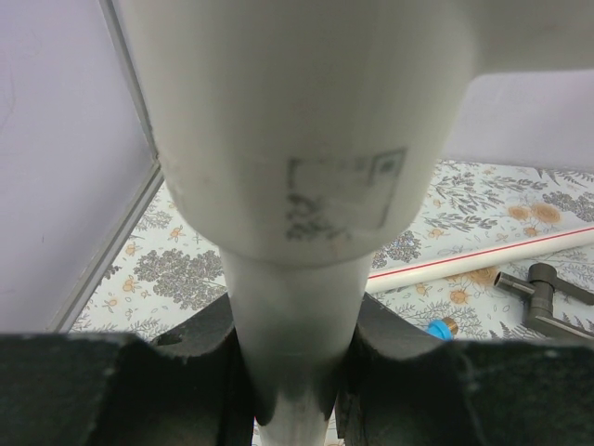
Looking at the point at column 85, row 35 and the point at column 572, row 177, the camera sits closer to the point at column 85, row 35.
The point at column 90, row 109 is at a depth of 50cm.
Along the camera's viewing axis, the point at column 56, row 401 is 3cm out.
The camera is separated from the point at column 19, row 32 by 38cm.
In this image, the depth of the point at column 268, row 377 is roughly 8cm.
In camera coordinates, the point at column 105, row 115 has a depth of 53cm.
